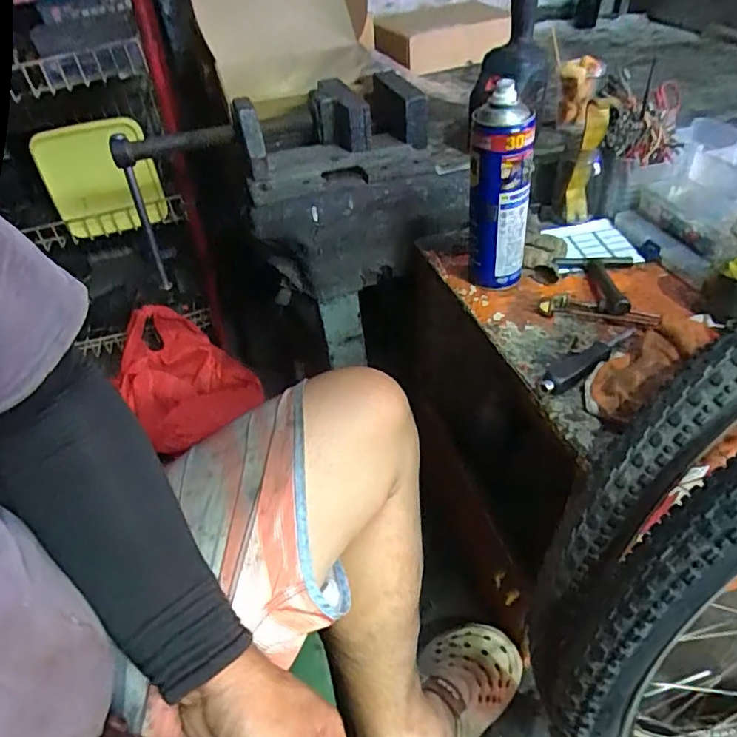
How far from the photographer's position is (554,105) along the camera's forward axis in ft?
2.852

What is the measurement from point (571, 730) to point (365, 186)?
25.46 inches

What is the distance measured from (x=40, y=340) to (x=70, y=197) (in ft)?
2.740

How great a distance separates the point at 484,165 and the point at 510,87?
0.075 meters

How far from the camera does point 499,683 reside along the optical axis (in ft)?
2.431

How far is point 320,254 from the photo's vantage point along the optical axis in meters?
0.772

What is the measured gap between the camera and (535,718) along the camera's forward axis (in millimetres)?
750

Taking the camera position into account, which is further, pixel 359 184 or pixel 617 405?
pixel 359 184

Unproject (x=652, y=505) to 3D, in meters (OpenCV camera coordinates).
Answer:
(0.218, 0.105, 0.425)

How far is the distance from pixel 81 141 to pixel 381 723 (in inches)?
40.03

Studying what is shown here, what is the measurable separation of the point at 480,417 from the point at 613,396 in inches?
16.04

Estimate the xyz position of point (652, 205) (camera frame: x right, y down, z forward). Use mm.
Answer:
(381, -219, 742)

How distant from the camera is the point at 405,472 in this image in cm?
56.3

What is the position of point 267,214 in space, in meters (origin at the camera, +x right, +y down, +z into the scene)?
(-0.133, -0.204, 0.731)

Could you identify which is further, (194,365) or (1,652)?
(194,365)

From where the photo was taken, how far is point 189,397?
117.4 cm

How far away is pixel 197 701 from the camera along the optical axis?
0.366 m

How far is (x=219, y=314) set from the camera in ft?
4.319

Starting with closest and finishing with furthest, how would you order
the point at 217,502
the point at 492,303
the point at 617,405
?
1. the point at 217,502
2. the point at 617,405
3. the point at 492,303

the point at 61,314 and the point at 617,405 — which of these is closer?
the point at 61,314

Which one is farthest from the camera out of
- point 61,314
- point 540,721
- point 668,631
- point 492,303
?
point 540,721

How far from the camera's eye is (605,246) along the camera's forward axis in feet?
2.419

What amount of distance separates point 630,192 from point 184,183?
2.503ft
